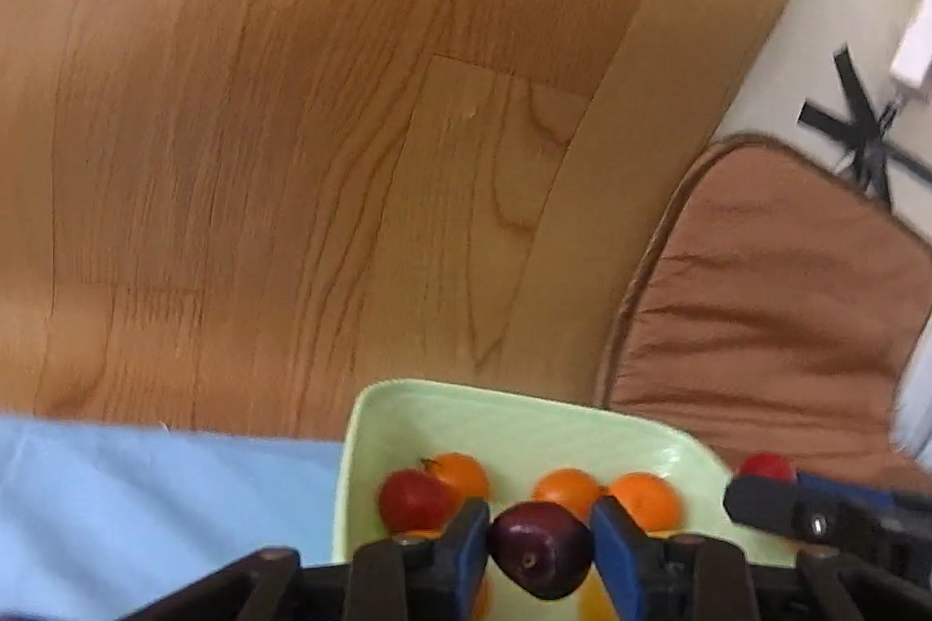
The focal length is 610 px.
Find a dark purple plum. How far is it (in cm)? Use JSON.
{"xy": [541, 548], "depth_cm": 14.2}
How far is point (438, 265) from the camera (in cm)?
33.7
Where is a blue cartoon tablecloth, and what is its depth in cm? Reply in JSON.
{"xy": [88, 486], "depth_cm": 20.0}
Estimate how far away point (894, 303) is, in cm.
50.4
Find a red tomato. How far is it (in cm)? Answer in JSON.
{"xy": [412, 499], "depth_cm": 24.0}
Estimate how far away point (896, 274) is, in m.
0.484
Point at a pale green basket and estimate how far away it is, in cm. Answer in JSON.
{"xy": [502, 423], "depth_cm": 29.3}
